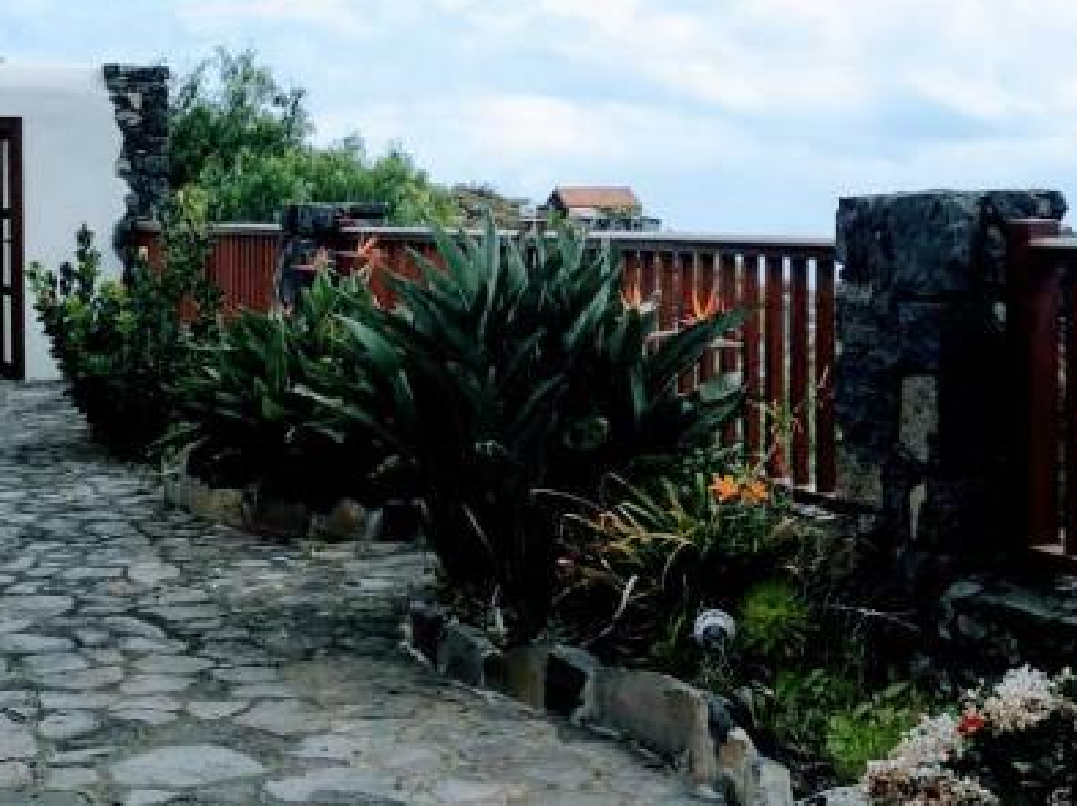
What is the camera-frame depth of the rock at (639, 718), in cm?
444.1
